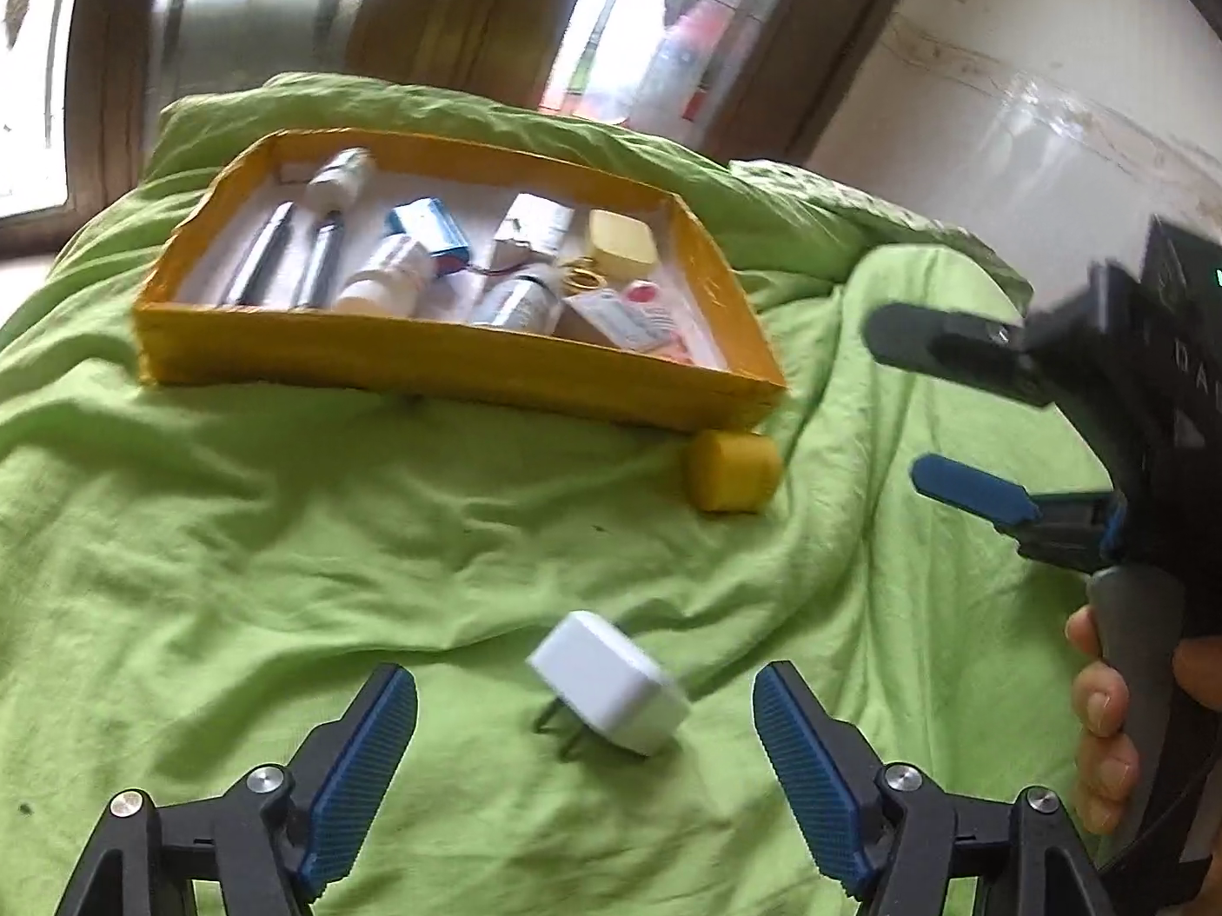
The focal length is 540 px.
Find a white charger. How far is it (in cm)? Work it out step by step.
Pixel: (605, 694)
Edge pixels: (577, 719), (644, 652)
Apparent size = sqrt((644 - 577)^2 + (719 - 652)^2) = 95 px
Physical size: about 2.6 cm
Distance = focal length * physical size / apparent size = 540 * 2.6 / 95 = 14.8 cm
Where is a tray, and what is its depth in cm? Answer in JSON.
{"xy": [402, 353], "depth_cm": 19.7}
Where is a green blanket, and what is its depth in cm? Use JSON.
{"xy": [176, 566], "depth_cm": 14.2}
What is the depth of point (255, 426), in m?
0.177
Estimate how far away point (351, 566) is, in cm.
17.4
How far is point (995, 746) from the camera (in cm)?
16.7
